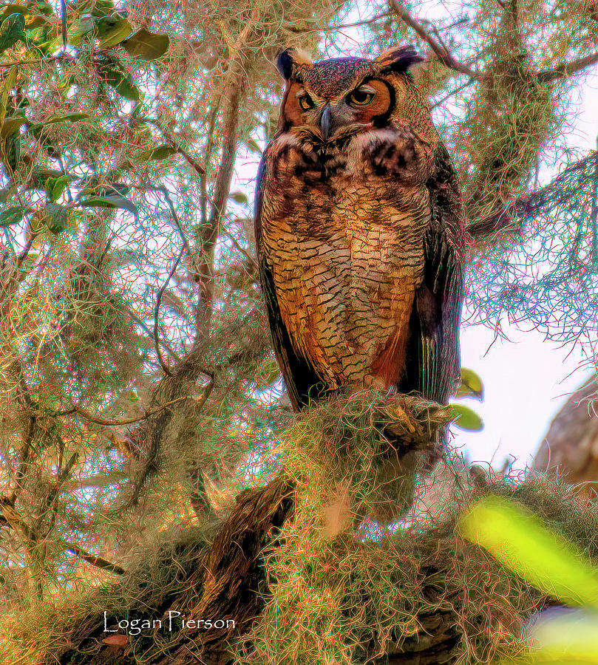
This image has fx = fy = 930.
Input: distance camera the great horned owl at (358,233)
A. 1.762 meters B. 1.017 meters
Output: B. 1.017 meters
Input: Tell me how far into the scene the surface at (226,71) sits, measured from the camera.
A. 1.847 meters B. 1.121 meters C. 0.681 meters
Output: B. 1.121 meters
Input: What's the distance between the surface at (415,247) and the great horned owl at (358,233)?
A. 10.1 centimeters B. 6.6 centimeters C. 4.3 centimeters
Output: B. 6.6 centimeters
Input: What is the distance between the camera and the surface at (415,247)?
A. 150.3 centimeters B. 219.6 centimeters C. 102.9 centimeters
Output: C. 102.9 centimeters
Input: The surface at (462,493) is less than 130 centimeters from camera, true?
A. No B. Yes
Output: B. Yes
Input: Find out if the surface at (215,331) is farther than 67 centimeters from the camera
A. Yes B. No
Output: A. Yes
